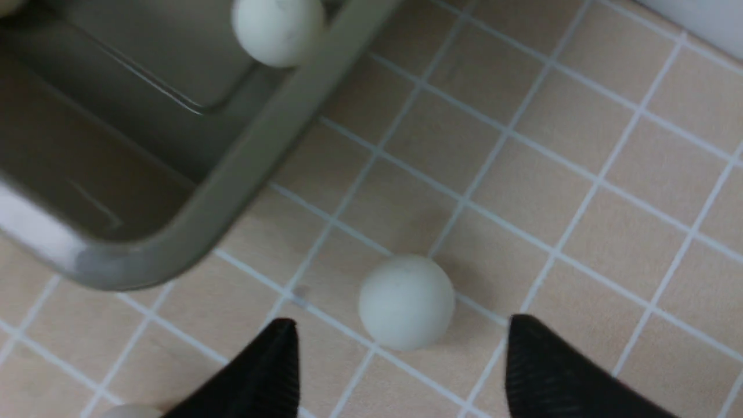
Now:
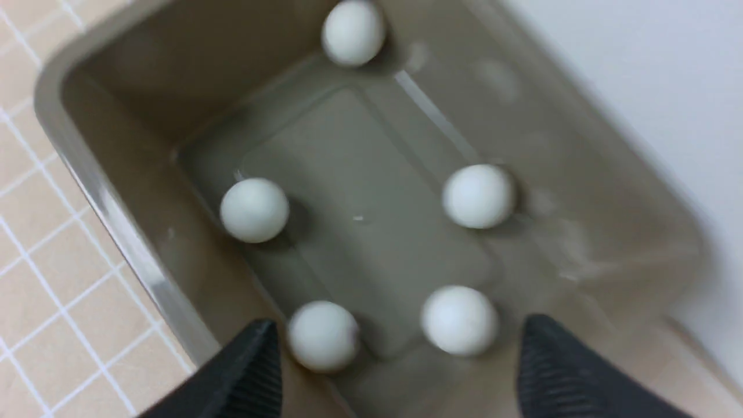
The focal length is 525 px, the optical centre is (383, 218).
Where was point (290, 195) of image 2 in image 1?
out of view
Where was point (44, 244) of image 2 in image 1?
out of view
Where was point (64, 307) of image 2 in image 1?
out of view
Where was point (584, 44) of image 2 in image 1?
out of view
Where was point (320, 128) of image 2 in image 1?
out of view
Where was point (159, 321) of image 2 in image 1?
out of view
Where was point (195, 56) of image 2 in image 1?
out of view
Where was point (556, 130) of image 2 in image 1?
out of view
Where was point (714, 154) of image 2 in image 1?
out of view
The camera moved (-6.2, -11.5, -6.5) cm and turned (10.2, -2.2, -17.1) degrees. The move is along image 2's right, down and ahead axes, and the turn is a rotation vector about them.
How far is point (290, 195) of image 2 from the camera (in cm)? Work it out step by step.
In image 1: out of view, so can't triangulate
Depth ≈ 35.8 cm
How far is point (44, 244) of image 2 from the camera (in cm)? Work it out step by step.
In image 1: out of view, so can't triangulate
Depth ≈ 35.0 cm
